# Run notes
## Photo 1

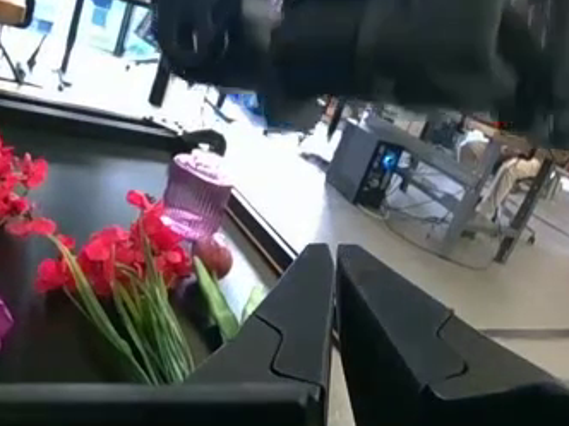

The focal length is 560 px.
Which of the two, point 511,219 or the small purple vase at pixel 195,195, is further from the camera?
The more distant is point 511,219.

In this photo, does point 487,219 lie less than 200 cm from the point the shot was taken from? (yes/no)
no

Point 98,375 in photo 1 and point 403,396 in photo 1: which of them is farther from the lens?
Farther: point 98,375 in photo 1

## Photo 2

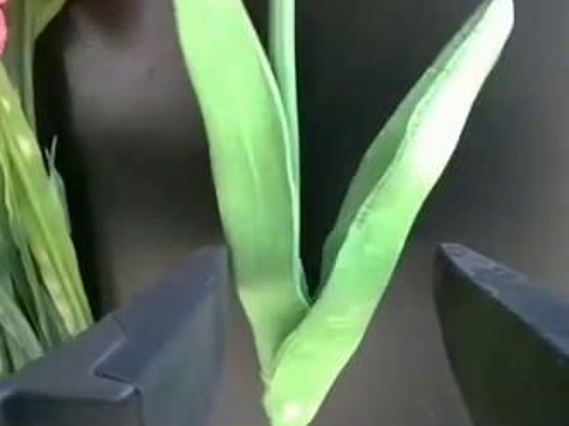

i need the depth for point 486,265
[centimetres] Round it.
Close to 9 cm.

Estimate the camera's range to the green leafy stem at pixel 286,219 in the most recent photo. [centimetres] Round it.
Roughly 10 cm.

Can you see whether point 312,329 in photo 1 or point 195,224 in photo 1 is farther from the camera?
Point 195,224 in photo 1, by depth.

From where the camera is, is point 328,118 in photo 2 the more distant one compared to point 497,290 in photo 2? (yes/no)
yes

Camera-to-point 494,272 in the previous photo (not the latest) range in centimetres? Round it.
Its depth is about 336 cm.

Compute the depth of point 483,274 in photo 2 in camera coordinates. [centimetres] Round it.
I'd estimate 9 cm.

